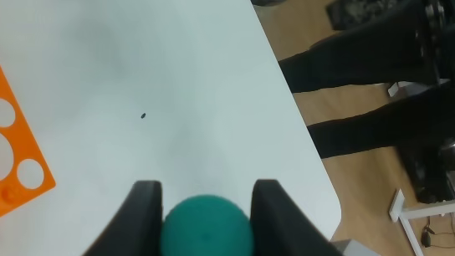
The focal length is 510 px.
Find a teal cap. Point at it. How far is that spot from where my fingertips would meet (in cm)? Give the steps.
Where the fingertips would meet: pixel (205, 217), depth ≈ 12.4 cm
Teal cap: pixel (207, 248), depth ≈ 10.6 cm
Ahead = object depth - fingertip depth = 10.6 - 12.4 = -1.8 cm
Right of the fingertips ≈ 0.0 cm
Down from the fingertips ≈ 0.2 cm
Total distance = √(ahead² + right² + down²) = √((-1.8)² + 0.0² + 0.2²) = 1.8 cm
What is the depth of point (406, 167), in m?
3.56
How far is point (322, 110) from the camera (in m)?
2.70
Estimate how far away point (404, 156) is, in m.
3.61
